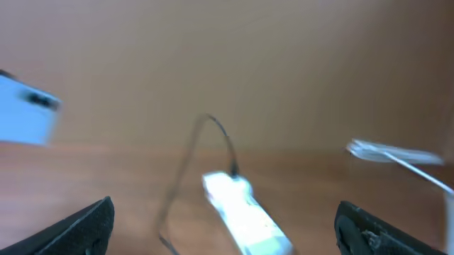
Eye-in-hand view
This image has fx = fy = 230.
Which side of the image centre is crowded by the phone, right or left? Left.
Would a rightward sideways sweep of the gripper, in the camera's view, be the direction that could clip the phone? No.
